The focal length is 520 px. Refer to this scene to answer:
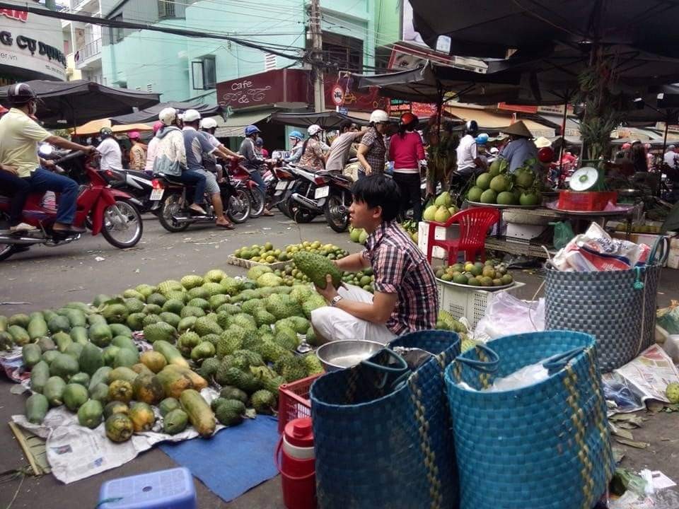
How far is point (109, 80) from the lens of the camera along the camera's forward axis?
28266 mm

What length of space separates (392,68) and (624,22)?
4.80 m

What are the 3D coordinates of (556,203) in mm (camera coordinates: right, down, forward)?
(2520, -596, 6055)

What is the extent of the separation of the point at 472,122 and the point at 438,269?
6414mm

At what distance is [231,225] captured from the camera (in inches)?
383

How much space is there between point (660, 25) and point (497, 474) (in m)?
6.70

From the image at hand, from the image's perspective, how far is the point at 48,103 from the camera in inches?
475

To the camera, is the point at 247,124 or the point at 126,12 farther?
the point at 126,12

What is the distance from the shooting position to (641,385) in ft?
10.2

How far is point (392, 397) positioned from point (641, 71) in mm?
8894

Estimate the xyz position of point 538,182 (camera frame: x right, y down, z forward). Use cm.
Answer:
(242, -87, 632)

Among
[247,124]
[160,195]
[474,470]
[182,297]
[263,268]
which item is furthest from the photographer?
[247,124]

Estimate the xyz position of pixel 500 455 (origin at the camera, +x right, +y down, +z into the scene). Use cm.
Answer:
(56, 70, 182)

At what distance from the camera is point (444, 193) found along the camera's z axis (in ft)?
21.5

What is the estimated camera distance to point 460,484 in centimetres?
201

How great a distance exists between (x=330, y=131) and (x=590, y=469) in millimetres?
16631

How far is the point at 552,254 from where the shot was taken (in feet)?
17.4

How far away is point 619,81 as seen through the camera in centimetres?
897

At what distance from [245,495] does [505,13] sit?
5.95 metres

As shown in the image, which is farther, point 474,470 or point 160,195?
point 160,195

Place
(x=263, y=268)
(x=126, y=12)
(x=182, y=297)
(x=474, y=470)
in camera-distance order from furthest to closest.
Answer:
(x=126, y=12)
(x=263, y=268)
(x=182, y=297)
(x=474, y=470)

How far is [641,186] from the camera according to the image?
31.7ft

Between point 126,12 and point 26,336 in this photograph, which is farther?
point 126,12
